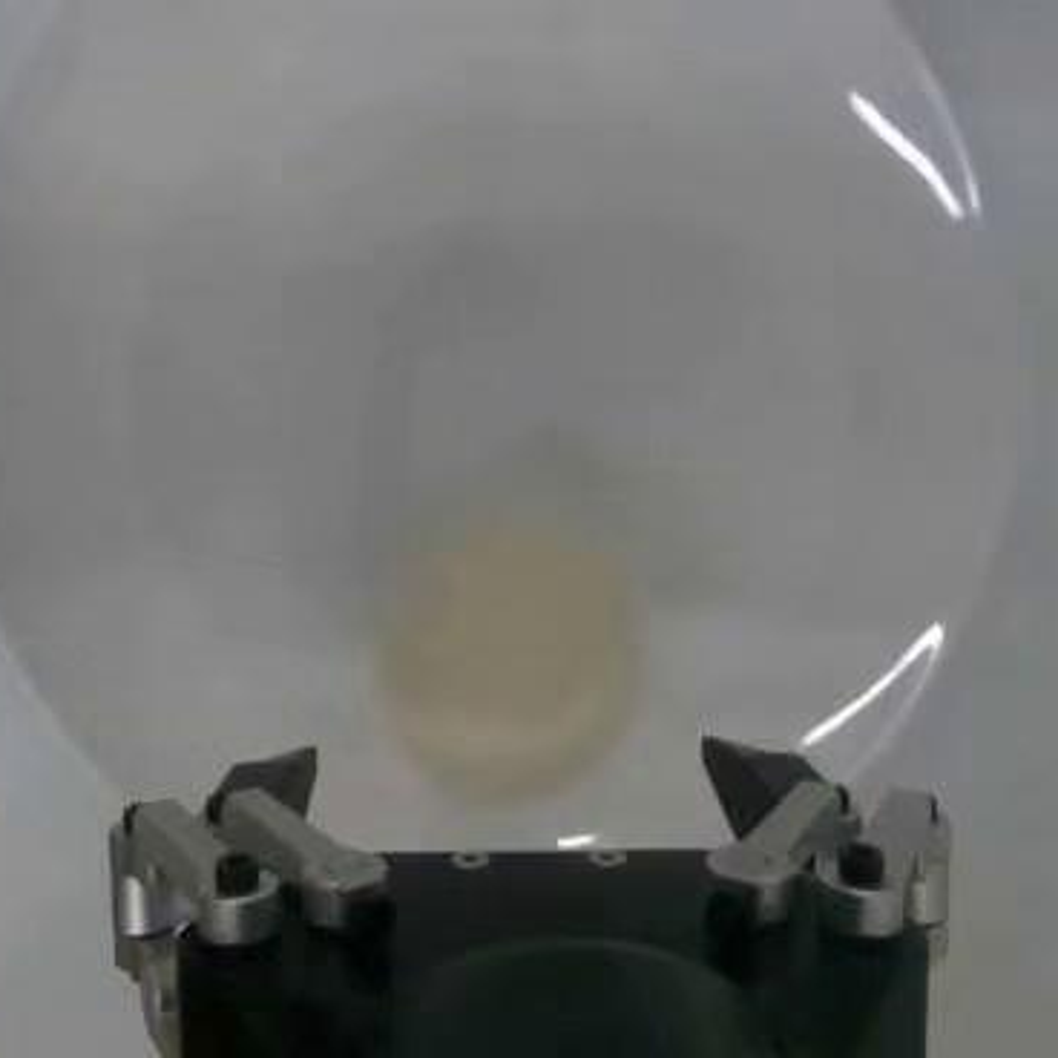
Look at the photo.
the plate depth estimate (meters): 0.261
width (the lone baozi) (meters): 0.081
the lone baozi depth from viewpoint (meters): 0.291
